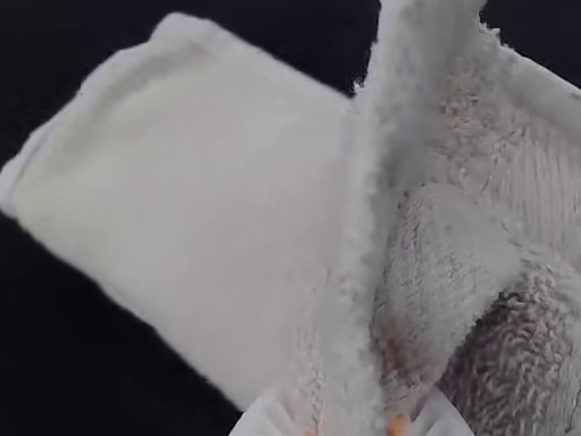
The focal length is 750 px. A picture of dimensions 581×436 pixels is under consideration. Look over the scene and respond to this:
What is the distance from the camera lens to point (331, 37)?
28.0 centimetres

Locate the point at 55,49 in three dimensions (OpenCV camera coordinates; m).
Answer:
(-0.131, -0.094, 0.377)

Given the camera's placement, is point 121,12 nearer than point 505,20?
No

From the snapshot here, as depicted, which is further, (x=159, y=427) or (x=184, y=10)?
(x=184, y=10)

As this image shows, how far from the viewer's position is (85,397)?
0.26 metres

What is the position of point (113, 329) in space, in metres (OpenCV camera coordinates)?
(-0.066, 0.040, 0.263)

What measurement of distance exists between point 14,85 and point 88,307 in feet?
0.56

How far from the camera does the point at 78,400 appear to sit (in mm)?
256

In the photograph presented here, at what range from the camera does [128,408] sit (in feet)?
0.80

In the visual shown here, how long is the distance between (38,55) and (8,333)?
0.17m

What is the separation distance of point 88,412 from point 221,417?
0.06 metres

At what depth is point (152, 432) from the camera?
0.769 feet

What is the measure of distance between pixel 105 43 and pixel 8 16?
0.12 metres

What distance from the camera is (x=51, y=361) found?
10.68 inches

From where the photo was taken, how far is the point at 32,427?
0.857 feet

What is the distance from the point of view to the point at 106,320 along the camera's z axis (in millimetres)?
266
